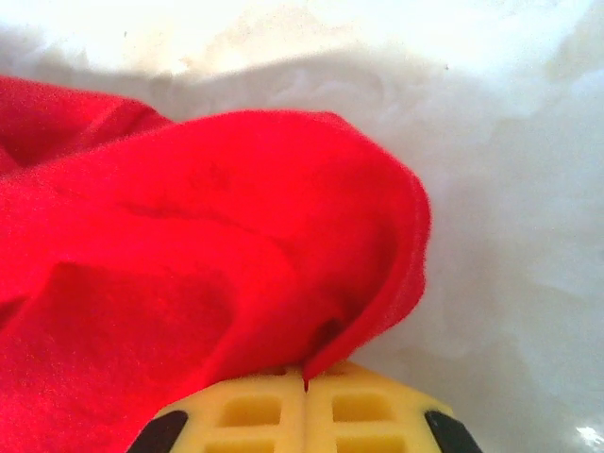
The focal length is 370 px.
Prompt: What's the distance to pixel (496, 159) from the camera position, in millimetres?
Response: Roughly 89 millimetres from the viewpoint.

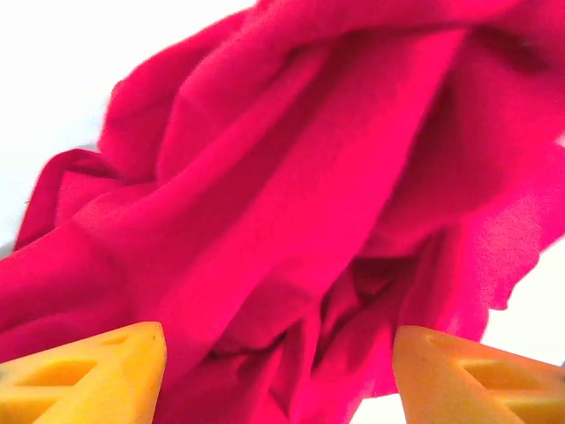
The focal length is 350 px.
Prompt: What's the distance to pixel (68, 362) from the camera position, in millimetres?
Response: Roughly 72 millimetres from the viewpoint.

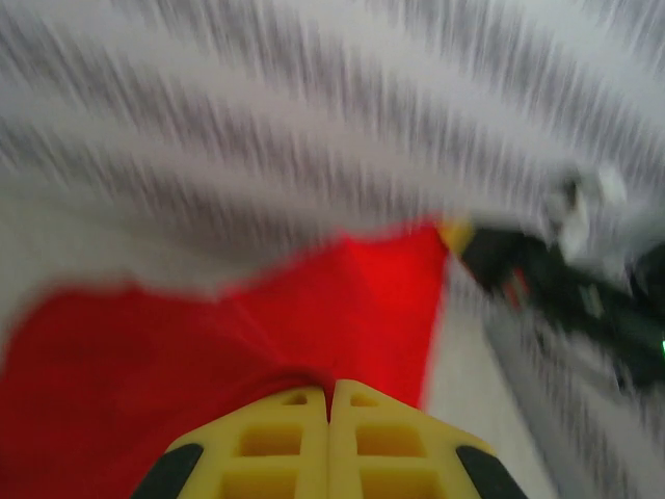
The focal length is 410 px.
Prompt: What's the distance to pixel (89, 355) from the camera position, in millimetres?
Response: Roughly 425 millimetres from the viewpoint.

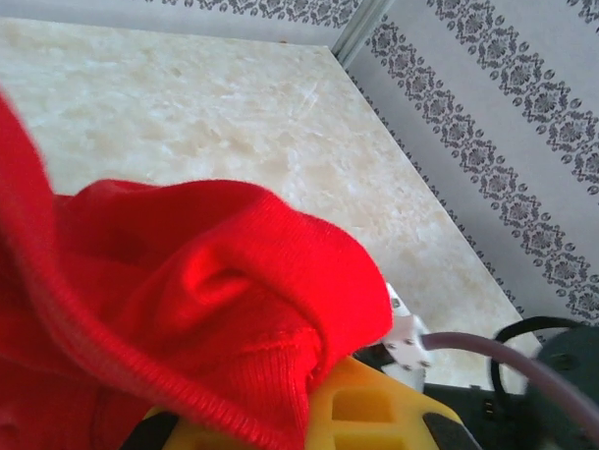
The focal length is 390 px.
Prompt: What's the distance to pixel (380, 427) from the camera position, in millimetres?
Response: Roughly 60 millimetres from the viewpoint.

